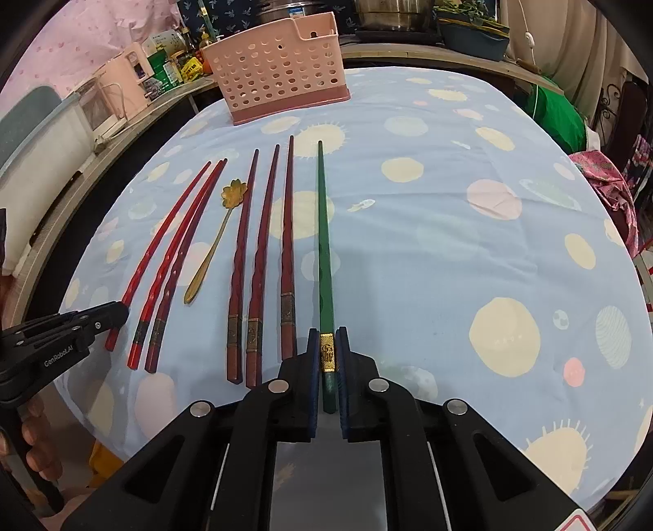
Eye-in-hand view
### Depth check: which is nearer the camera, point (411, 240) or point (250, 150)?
Point (411, 240), I think.

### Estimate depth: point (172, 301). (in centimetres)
16.1 centimeters or so.

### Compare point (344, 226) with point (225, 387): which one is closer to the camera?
The closer one is point (225, 387).

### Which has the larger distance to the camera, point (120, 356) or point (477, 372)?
Point (120, 356) sits farther back.

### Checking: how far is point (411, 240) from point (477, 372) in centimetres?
Just about 8.8 centimeters.

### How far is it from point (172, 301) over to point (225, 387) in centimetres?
Looks like 8.1 centimeters.

